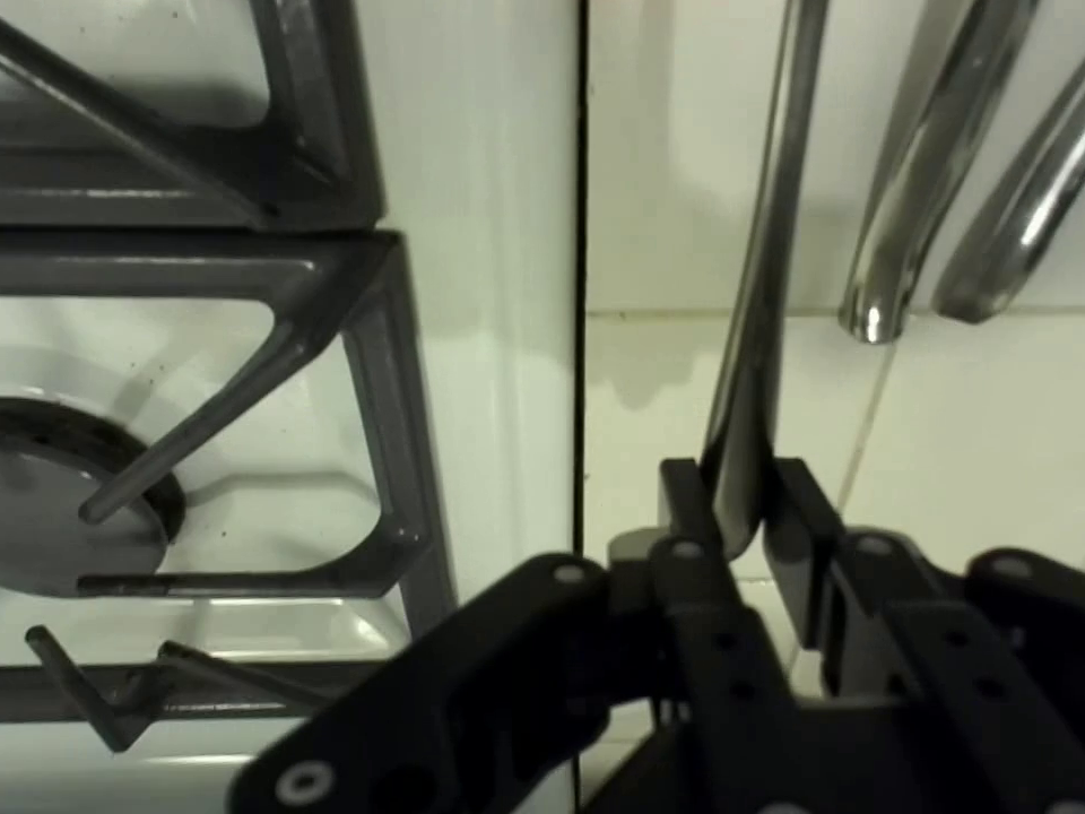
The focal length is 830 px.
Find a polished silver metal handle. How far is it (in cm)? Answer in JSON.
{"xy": [913, 159], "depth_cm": 18.5}
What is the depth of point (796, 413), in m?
0.24
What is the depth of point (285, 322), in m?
0.21
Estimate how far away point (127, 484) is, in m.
0.23
